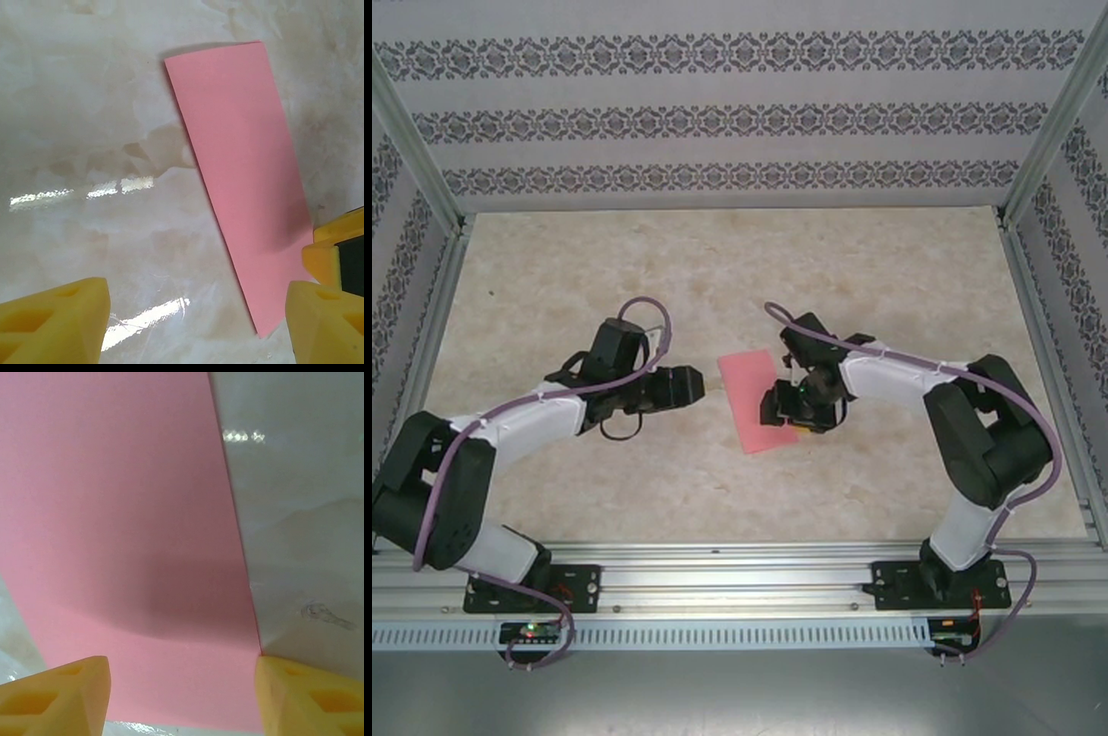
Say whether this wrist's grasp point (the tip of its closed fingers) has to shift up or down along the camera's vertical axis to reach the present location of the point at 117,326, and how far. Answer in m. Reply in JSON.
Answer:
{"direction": "down", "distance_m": 0.037}

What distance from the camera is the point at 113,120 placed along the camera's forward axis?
15.0 centimetres

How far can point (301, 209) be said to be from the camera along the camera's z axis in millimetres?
239

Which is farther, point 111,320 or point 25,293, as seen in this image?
point 111,320

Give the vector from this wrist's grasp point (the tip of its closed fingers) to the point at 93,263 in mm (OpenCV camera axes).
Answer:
(-47, 4, 50)

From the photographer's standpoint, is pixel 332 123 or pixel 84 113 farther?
pixel 332 123

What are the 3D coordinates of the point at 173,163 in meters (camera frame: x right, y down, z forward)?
(-0.005, -0.010, 0.169)

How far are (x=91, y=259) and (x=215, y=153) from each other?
9.5 centimetres

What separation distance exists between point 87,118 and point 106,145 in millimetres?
15

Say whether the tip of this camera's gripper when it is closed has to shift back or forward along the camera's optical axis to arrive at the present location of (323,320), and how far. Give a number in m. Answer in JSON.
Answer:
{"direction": "back", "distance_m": 0.026}

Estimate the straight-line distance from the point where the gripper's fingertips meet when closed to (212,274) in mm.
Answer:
94

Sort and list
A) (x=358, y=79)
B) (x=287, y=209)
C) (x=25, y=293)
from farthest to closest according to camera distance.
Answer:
(x=358, y=79) → (x=287, y=209) → (x=25, y=293)

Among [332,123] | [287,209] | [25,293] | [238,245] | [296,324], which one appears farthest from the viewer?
[332,123]

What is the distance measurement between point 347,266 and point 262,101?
0.123 m

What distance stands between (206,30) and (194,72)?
3.0 centimetres

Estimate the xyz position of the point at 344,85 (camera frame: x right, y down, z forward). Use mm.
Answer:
(160, -95, 285)

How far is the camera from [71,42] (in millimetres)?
139

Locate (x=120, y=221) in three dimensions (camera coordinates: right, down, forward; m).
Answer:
(-0.031, 0.020, 0.151)

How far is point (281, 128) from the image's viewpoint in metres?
0.226

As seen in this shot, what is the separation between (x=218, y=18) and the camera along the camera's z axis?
191 millimetres

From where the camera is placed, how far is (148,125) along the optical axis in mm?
161

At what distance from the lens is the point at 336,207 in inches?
10.66

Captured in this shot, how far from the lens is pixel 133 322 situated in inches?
6.04

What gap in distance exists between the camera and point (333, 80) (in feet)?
0.894

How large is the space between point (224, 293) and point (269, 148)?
107 millimetres

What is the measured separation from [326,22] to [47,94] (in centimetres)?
26.0

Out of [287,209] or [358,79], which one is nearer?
[287,209]
